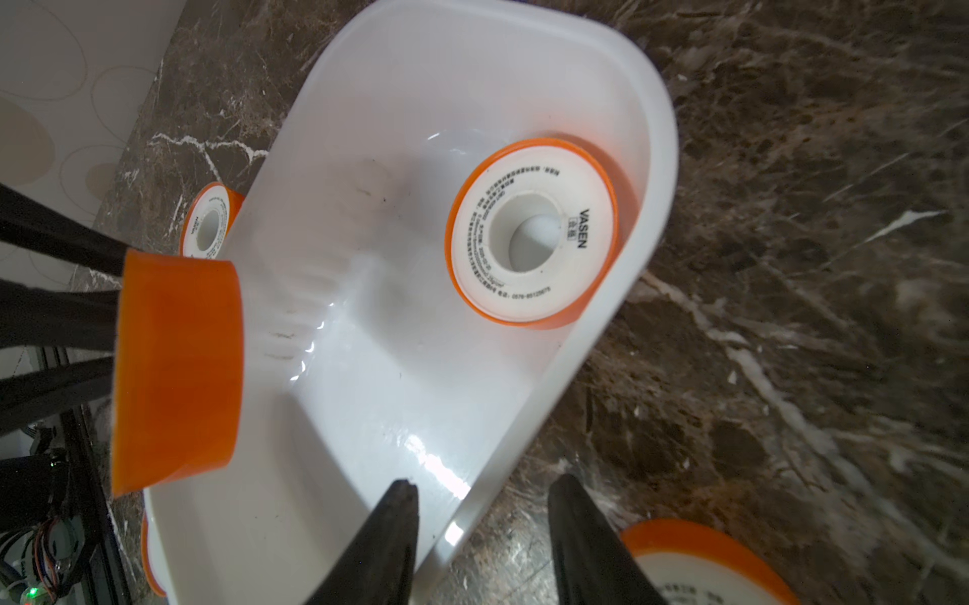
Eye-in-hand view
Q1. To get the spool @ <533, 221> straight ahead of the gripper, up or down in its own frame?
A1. up

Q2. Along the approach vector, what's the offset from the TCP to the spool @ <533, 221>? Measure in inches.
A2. 3.3 inches

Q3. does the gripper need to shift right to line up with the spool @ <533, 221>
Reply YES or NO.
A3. YES

